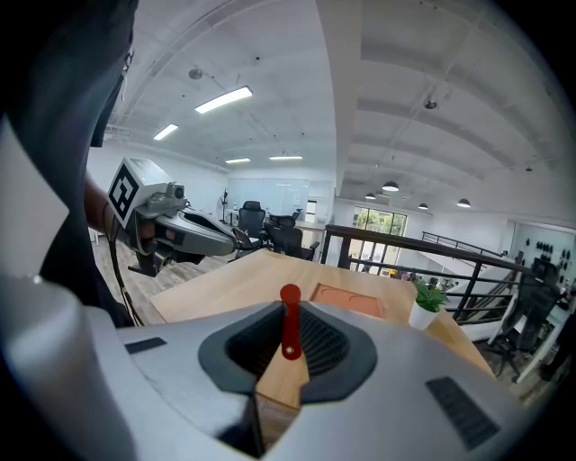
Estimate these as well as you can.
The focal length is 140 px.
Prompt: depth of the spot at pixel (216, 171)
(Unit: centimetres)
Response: 556.4

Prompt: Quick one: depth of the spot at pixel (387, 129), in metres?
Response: 2.589

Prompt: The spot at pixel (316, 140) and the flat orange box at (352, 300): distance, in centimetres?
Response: 517.4

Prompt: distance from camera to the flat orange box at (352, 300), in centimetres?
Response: 44.0

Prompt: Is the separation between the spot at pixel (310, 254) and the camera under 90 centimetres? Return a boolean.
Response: False

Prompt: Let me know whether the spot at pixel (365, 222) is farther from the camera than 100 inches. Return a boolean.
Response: True

